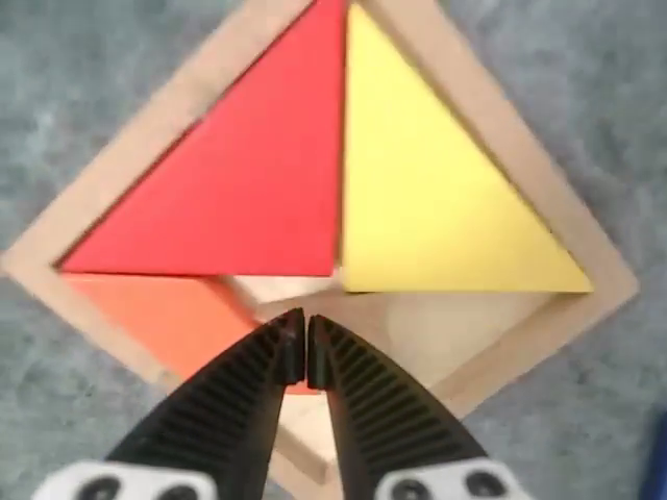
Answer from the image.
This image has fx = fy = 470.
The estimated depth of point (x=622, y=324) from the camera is 15.0 centimetres.
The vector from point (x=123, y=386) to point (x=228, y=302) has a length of 4.9 centimetres.
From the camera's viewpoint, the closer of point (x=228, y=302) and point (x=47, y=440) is point (x=228, y=302).
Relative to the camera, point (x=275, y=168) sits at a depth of 11.7 centimetres.
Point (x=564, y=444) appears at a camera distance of 16.5 centimetres.
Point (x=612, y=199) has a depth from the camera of 13.6 centimetres.
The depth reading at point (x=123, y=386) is 14.8 centimetres.
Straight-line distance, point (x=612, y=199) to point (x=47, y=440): 18.9 centimetres.
